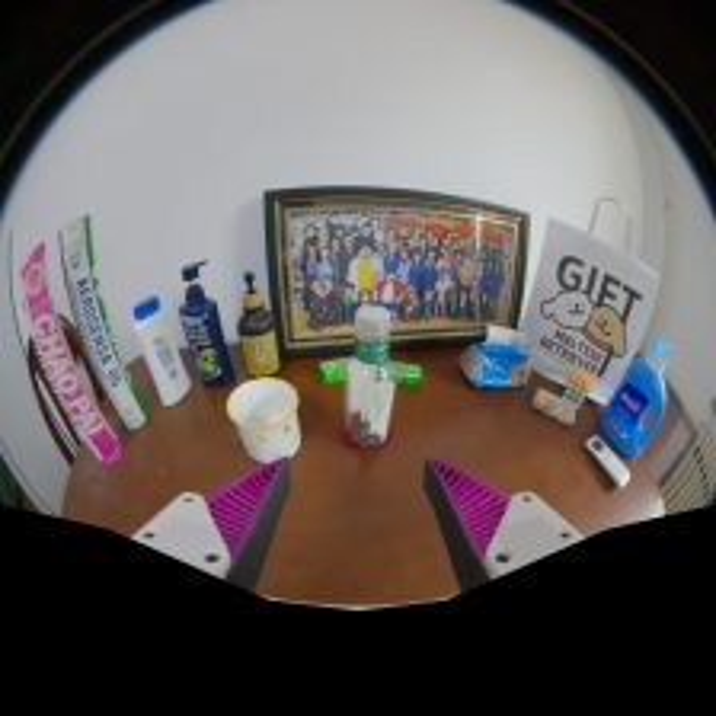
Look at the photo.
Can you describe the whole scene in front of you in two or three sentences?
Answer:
A brown wooden table stands against a plain white wall, with toiletry bottles, long upright packages and a white tub on the left and a paper bag, a tissue pack and a blue bottle on the right. A clear bottle with a white cap and green label stands near the middle, in front of a dark-framed photo of a large group of people. My two gripper fingers, with purple ribbed parts, reach in from the bottom of the view.
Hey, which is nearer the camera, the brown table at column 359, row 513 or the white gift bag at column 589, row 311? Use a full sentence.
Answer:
Between the brown table at column 359, row 513 and the white gift bag at column 589, row 311, the one more in the foreground is the brown table.
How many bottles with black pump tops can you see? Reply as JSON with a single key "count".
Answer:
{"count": 2}
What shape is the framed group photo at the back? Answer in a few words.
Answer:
Rectangular
